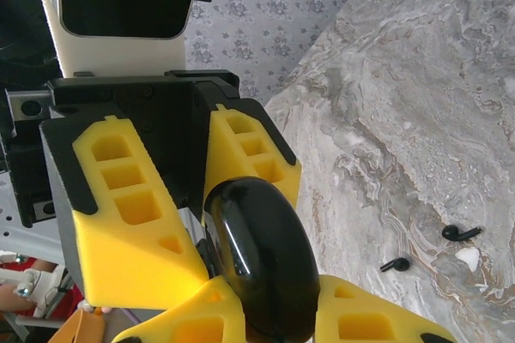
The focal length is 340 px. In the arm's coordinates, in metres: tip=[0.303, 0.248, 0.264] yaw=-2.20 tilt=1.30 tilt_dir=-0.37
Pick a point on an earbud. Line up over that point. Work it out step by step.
Earbud: at (451, 232)
Spot straight below the gripper: (279, 297)
Gap right in the picture ≈ -0.002 m
Gap up in the picture ≈ 0.128 m
Picture right, in the arm's axes = (cos(yaw), sin(yaw)) = (cos(-2.20), sin(-2.20)) = (-0.589, -0.808)
Picture up, in the arm's axes = (-sin(yaw), cos(yaw)) = (0.808, -0.589)
Move = gap right × picture right + gap up × picture up = -0.002 × (-0.589, -0.808) + 0.128 × (0.808, -0.589) = (0.105, -0.074) m
Target = tip + move = (0.303, 0.248) + (0.105, -0.074) = (0.408, 0.174) m
Length of the move = √(0.105² + (-0.074)²) = 0.128 m
Lined up already (within 0.02 m)? 0.128 ≥ 0.02, so no
